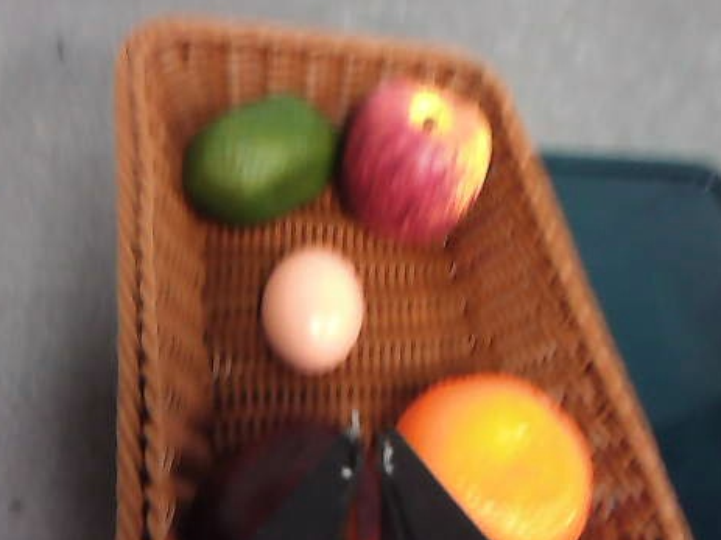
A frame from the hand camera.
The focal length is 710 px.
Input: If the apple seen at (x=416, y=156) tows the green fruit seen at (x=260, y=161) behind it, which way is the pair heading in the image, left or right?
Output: Right.
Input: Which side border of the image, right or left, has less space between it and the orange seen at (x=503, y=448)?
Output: Right.
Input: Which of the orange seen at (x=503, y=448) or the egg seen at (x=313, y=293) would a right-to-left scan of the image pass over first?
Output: The orange.
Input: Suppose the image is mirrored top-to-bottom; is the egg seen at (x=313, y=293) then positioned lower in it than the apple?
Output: No.
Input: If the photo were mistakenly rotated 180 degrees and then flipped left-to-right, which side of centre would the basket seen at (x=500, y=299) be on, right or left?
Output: Right.
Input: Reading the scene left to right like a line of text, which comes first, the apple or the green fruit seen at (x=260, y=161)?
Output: The green fruit.
